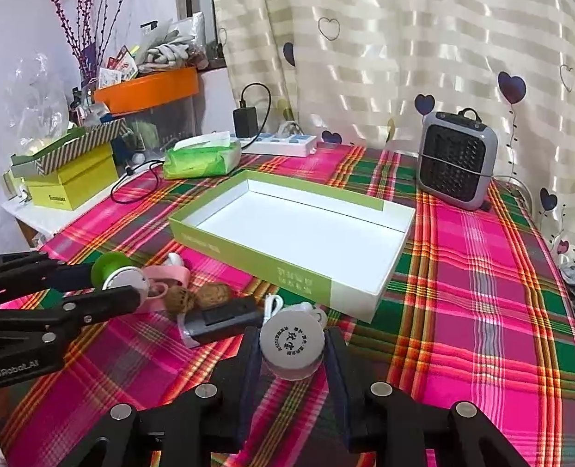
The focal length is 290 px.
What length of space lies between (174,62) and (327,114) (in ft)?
1.198

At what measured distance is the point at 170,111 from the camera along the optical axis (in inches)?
24.45

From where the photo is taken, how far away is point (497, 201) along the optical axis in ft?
1.303

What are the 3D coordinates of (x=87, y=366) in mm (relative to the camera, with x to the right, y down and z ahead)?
(-178, 110, 183)

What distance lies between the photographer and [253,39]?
51.8 cm

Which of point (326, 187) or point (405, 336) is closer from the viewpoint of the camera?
point (405, 336)

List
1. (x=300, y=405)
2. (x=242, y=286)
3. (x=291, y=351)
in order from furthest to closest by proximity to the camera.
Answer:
(x=242, y=286) > (x=300, y=405) > (x=291, y=351)

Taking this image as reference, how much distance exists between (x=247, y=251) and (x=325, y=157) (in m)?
0.348

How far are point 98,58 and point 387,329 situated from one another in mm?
1004

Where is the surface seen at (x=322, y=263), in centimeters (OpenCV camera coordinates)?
(3.5, 3.0, 27.9)

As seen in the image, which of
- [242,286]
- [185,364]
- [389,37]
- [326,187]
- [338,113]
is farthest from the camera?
[338,113]

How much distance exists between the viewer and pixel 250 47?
0.535 m

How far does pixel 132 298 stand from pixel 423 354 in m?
0.209

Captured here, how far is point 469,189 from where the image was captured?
33.9cm

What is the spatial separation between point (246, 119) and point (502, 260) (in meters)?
0.531

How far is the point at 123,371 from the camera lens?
183mm

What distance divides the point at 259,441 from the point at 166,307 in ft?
0.442

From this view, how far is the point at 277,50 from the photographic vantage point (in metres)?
0.523

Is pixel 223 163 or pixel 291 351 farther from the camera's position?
pixel 223 163

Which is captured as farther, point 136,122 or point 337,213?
point 136,122

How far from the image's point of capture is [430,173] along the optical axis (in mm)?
380

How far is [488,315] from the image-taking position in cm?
20.5

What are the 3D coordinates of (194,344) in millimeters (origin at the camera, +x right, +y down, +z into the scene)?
(-72, 84, 200)
